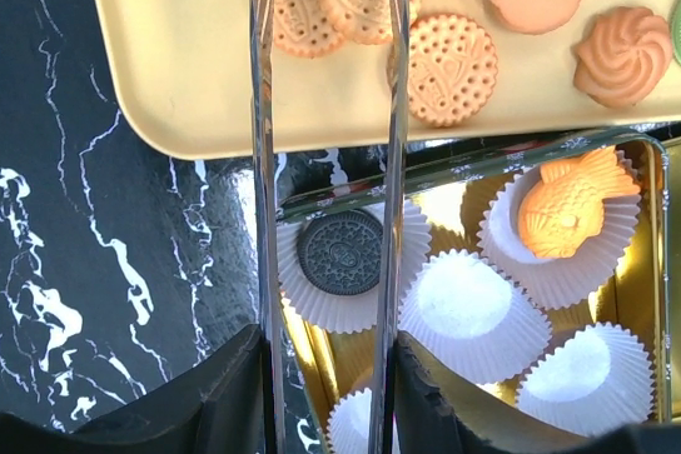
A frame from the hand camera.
Which is farther from the fingertips of the gripper in this image, the black cookie located at (341, 253) or the gold tin located at (659, 224)?
(A) the gold tin
(B) the black cookie
-> A
pick left or right: which way must the orange swirl move to be horizontally centred in the image?
(A) right
(B) left
-> B
To be placed on the orange fish-shaped cookie located at (568, 201), does the orange swirl have to go down or up in the frame?
(A) down
(B) up
-> A
Which direction, right or left, gets the black cookie located at (341, 253) over to the orange fish-shaped cookie located at (568, 201)?
(A) right
(B) left
-> A
